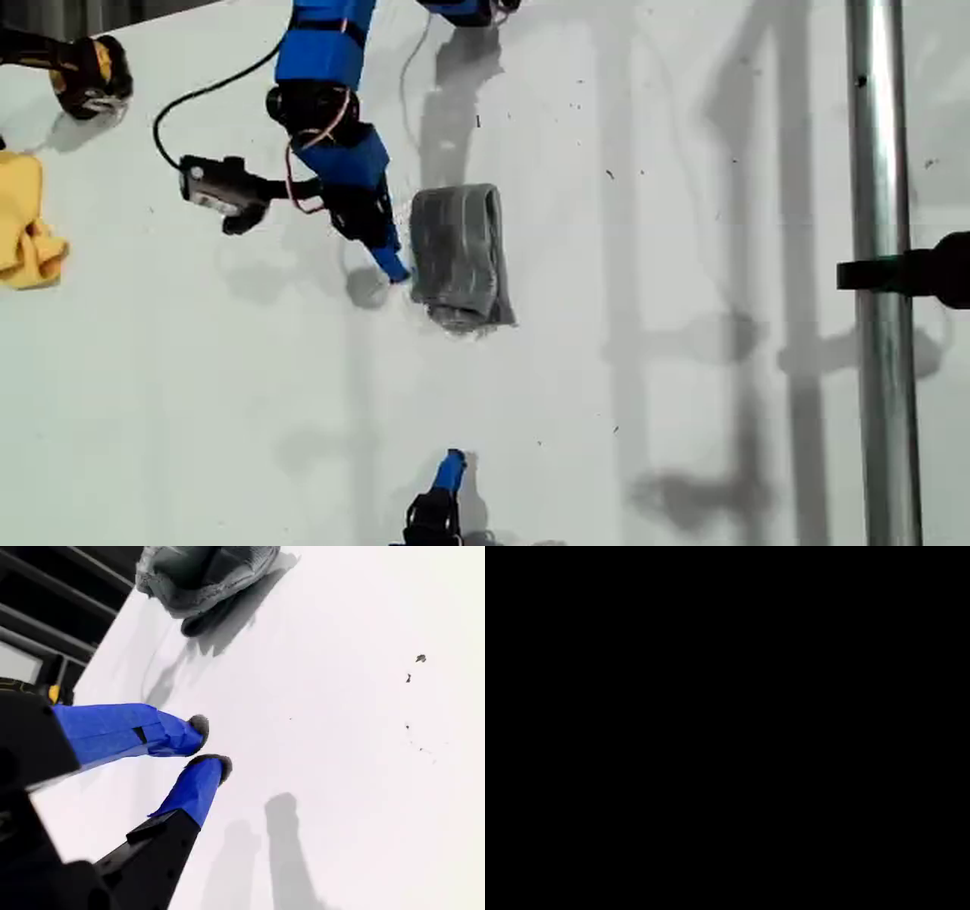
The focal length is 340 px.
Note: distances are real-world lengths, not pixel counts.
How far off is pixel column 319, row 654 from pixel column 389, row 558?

Straight line: 0.049 metres.

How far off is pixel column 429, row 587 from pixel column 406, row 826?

Straight line: 0.088 metres.

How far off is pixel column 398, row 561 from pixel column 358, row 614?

Straight line: 0.026 metres.

